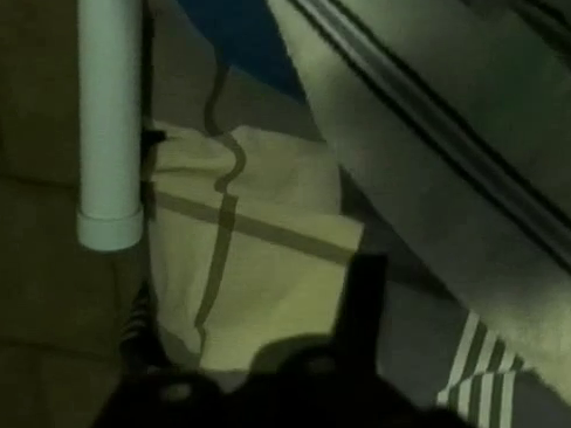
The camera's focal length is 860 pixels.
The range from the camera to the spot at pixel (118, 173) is 0.46 m.
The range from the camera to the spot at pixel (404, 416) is 0.10 m.
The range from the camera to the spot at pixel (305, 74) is 0.33 m.
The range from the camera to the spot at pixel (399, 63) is 0.32 m.
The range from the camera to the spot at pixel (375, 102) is 0.33 m.
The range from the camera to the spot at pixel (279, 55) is 0.35 m.
